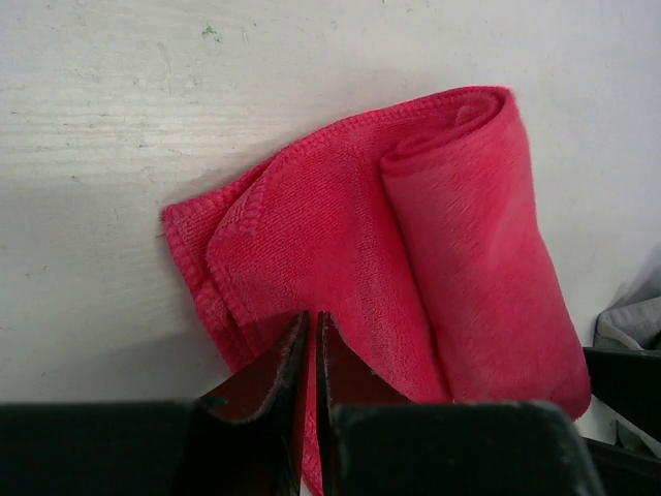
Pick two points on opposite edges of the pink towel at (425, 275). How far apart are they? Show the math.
Physical size ≈ 14.0 cm
Edge pixels: (209, 332), (543, 245)
Size in pixels = √((543 − 209)² + (332 − 245)²) = 345 px
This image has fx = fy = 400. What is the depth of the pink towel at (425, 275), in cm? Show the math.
Distance from the camera = focal length × physical size / size in pixels = 400 × 14.0 / 345 = 16.2 cm
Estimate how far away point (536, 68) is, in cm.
26.2
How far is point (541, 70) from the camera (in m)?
0.266
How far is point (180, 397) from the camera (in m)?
0.143
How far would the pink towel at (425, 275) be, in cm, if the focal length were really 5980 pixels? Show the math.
Distance from the camera = focal length × physical size / size in pixels = 5980 × 14.0 / 345 = 242.7 cm
